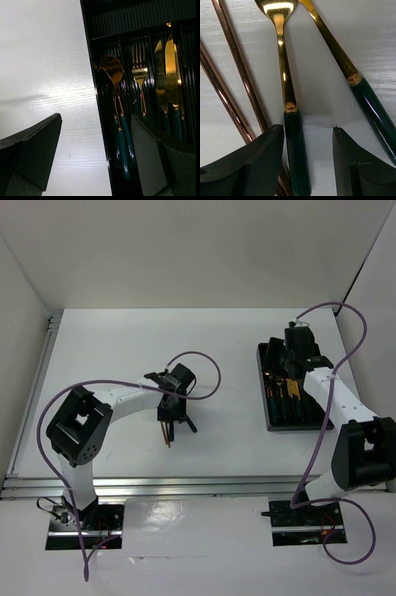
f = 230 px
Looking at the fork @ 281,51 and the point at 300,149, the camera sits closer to the fork @ 281,51.
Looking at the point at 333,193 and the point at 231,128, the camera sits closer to the point at 231,128.
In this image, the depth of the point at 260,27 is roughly 12.5 centimeters.
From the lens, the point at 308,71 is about 13.5 centimeters away.
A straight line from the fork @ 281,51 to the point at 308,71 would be 2.0 centimeters long.
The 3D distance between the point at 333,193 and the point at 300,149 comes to 6.1 centimeters.
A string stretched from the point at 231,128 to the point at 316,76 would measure 6.8 centimeters.
